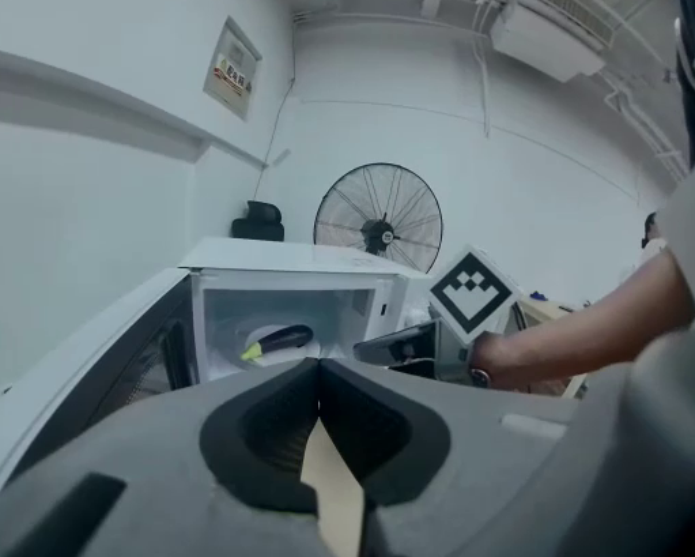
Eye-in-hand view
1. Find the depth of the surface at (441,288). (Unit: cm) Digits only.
18.3
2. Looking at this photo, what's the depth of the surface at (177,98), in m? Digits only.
0.509
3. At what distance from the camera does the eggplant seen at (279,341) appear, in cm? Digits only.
38.2
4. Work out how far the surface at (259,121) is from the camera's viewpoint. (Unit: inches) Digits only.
46.3
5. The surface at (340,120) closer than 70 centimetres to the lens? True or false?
False.
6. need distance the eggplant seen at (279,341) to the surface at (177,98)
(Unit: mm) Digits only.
1097
